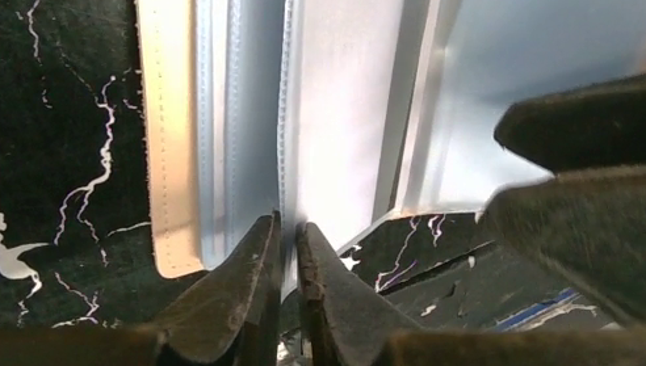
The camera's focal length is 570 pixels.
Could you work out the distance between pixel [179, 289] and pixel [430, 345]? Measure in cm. 15.1 cm
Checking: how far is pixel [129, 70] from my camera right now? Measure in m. 0.129 m
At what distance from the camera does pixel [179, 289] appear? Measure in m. 0.175 m
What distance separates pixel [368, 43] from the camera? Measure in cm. 14.3 cm
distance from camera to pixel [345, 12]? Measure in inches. 5.2 in
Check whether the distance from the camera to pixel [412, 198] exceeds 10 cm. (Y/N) Y
